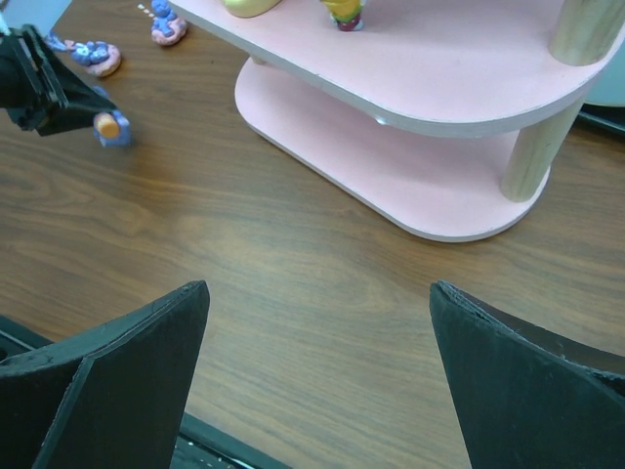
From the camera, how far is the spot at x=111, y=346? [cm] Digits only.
8.3
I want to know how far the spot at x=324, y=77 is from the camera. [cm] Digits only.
24.8
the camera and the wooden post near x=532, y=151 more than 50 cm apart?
no
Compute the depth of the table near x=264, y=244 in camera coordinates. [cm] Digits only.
43.5
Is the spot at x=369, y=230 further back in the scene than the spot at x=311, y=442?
yes
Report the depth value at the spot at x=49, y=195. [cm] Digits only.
55.3
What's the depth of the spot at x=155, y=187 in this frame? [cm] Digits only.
50.8
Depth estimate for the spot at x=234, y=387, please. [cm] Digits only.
38.3
